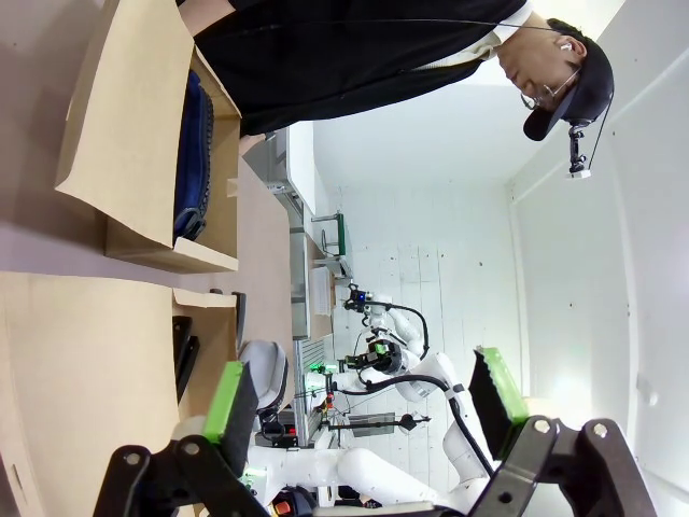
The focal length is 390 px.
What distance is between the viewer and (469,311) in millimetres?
3551

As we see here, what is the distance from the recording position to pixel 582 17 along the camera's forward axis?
1.639 meters

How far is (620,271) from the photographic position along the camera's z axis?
1.901 metres

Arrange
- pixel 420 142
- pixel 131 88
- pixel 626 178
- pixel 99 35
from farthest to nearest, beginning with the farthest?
1. pixel 420 142
2. pixel 626 178
3. pixel 131 88
4. pixel 99 35

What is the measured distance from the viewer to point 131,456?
83 mm

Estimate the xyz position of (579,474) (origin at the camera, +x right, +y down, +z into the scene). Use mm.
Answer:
(64, 57, 81)

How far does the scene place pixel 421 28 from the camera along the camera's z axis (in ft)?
1.619

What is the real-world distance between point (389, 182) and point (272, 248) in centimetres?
293.3

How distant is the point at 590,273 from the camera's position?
88.68 inches

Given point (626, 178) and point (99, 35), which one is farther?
point (626, 178)

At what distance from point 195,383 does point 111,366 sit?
291mm

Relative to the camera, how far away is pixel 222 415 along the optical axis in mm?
105

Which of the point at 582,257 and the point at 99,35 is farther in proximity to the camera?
the point at 582,257

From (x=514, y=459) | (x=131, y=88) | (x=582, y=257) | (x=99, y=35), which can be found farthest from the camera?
(x=582, y=257)

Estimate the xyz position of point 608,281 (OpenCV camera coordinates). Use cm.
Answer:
(163.5, 10.7, 203.0)

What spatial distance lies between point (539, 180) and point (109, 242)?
3.297 metres

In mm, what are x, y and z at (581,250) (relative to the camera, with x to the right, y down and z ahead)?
(1643, -96, 2359)

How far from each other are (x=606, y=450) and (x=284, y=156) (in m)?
1.446

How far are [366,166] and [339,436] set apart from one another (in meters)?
2.346

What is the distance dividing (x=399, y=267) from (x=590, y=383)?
206.3cm

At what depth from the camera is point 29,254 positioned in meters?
0.241

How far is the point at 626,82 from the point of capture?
1602 mm
